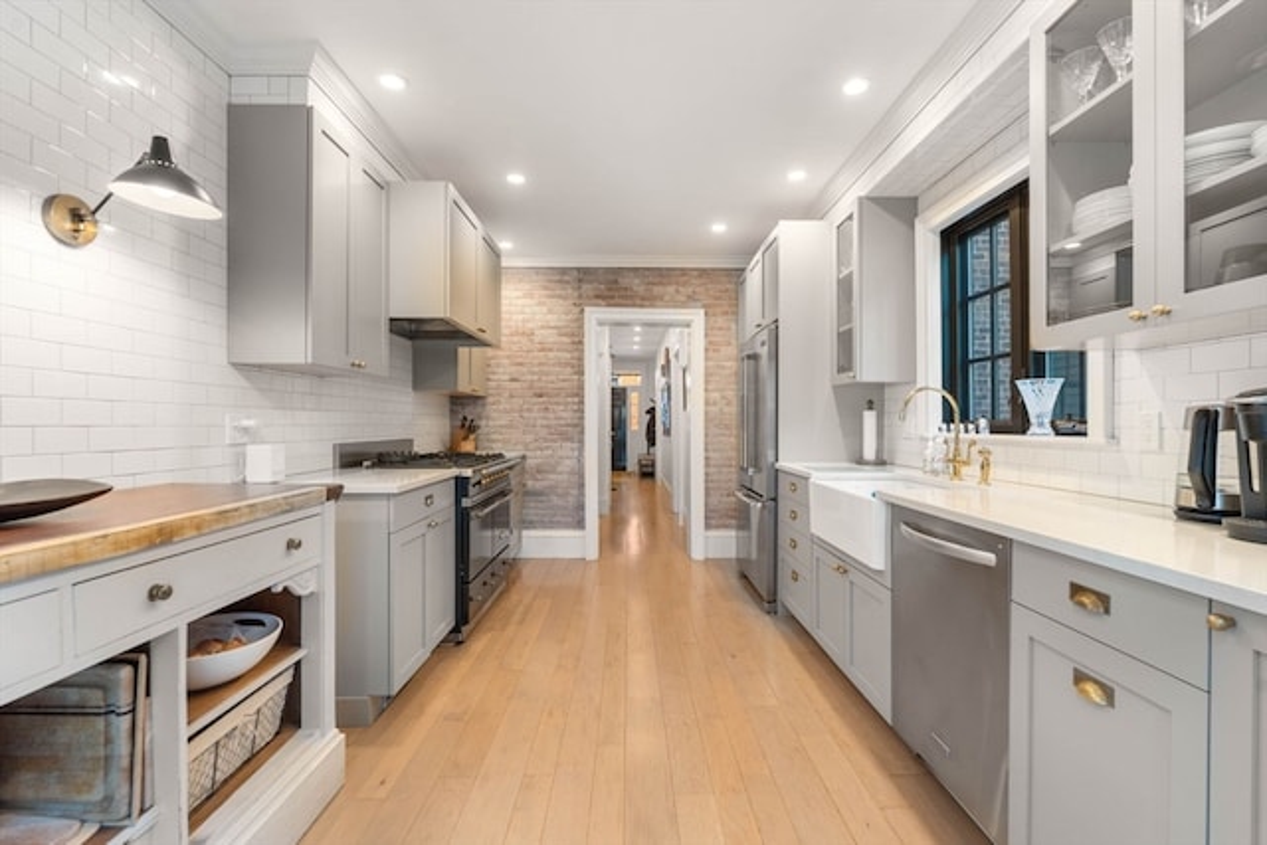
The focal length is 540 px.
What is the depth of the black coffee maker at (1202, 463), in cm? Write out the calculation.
Edge pixels: (1207, 403), (1206, 522)
Actual span ≈ 29.0 cm
Span in pixels = sqrt((1207 - 1206)^2 + (522 - 403)^2) = 119 px
Depth = focal length * actual span / span in pixels = 540 * 29.0 / 119 = 131.6 cm
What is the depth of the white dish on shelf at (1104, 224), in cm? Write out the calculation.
Edge pixels: (1071, 229), (1131, 218)
Actual span ≈ 16.7 cm
Span in pixels = sqrt((1131 - 1071)^2 + (229 - 218)^2) = 61 px
Depth = focal length * actual span / span in pixels = 540 * 16.7 / 61 = 147.8 cm
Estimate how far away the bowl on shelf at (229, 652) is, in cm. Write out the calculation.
Edge pixels: (188, 631), (282, 631)
Actual span ≈ 26.3 cm
Span in pixels = 282 - 188 = 94 px
Depth = focal length * actual span / span in pixels = 540 * 26.3 / 94 = 151.1 cm
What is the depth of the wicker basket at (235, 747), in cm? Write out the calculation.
Edge pixels: (292, 667), (190, 809)
Actual span ≈ 47.6 cm
Span in pixels = sqrt((292 - 190)^2 + (809 - 667)^2) = 175 px
Depth = focal length * actual span / span in pixels = 540 * 47.6 / 175 = 146.9 cm
